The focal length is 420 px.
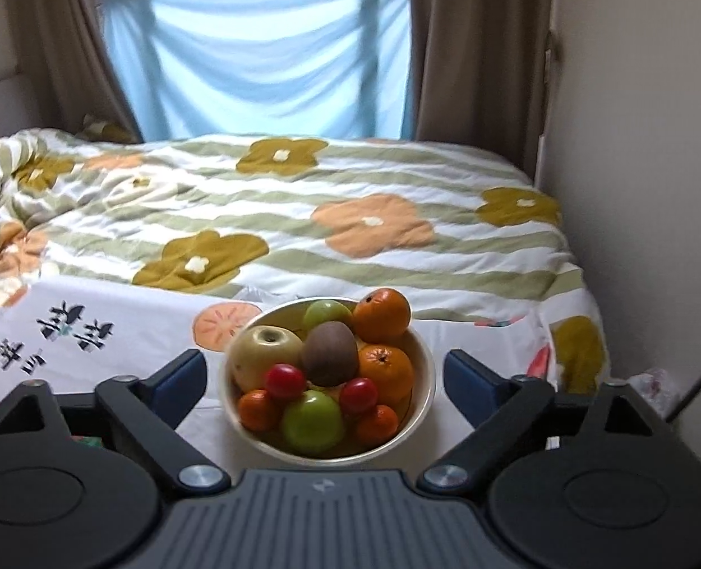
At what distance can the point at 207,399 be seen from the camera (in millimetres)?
383

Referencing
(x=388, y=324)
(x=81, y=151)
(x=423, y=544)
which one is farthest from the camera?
(x=81, y=151)

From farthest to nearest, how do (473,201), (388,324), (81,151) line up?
1. (81,151)
2. (473,201)
3. (388,324)

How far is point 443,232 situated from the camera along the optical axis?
37.77 inches

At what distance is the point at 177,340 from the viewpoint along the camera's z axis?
44.3 cm

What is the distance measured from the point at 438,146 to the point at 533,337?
108.5cm

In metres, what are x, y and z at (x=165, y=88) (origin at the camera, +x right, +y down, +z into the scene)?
(-0.793, -0.840, 1.533)

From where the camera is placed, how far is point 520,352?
0.427 metres

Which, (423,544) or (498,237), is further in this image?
(498,237)

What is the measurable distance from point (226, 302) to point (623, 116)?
1008mm

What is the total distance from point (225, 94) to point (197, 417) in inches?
60.76

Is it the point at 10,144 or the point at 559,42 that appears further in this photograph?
the point at 559,42

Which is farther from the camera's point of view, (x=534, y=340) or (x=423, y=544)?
(x=534, y=340)

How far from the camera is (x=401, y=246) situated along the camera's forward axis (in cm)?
91.7

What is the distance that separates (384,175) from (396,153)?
152 millimetres

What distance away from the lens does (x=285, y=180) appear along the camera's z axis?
115.7 cm

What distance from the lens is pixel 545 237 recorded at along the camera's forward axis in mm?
880

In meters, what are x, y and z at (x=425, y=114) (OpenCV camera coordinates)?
(0.283, -0.621, 1.432)

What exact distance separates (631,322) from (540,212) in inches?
14.47

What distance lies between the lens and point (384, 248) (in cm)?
91.0

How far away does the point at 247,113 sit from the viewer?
1.598 metres

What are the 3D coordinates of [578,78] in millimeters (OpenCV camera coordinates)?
(710, -609, 1025)

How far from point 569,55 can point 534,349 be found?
3.712 ft
